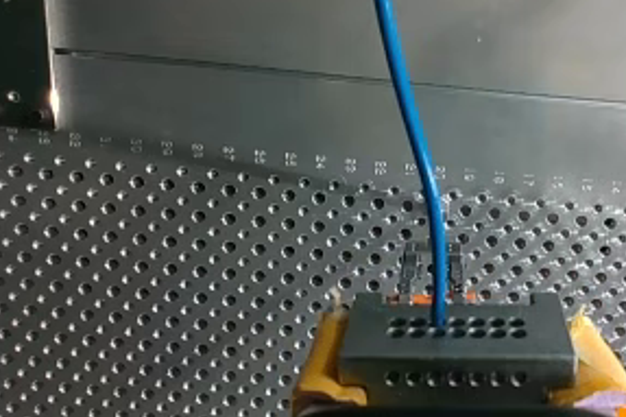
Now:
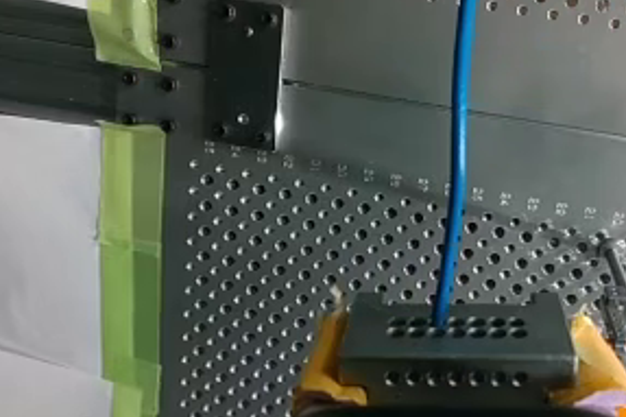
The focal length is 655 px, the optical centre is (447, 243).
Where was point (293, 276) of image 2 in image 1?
[99, 266]
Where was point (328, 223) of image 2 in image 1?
[130, 205]
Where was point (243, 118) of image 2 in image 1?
[14, 96]
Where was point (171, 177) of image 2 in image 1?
out of view
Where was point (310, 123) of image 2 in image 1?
[92, 95]
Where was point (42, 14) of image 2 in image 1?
out of view
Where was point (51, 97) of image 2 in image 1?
out of view
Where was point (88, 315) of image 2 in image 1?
out of view
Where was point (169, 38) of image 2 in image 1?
out of view
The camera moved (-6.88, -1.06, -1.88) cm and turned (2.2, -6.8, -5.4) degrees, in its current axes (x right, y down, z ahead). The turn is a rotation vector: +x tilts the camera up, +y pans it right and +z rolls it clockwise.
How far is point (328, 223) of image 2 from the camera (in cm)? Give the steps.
Match in image 1: (130, 205)
Lens distortion: small
Without the rotation = (130, 205) rotated by (-2.2, 6.8, 5.4) degrees = (225, 207)
Parallax in x = 225 − 328 = -103 px
Pixels from centre = 225 − 447 = -222 px
Depth = (focal length × move right − pixels from centre × move ahead) / parallax = (655 × (-6.88) − (-222) × (-1.88)) / (-103) = (-4506.4 − 417.36) / (-103) = -4923.76 / (-103) = 47.8 cm
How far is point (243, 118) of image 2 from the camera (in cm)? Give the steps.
Match in image 1: (14, 96)
Lens distortion: small
Without the rotation = (14, 96) rotated by (-2.2, 6.8, 5.4) degrees = (134, 97)
Parallax in x = 134 − 243 = -109 px
Pixels from centre = 134 − 447 = -313 px
Depth = (focal length × move right − pixels from centre × move ahead) / parallax = (655 × (-6.88) − (-313) × (-1.88)) / (-109) = (-4506.4 − 588.44) / (-109) = -5094.84 / (-109) = 46.7 cm
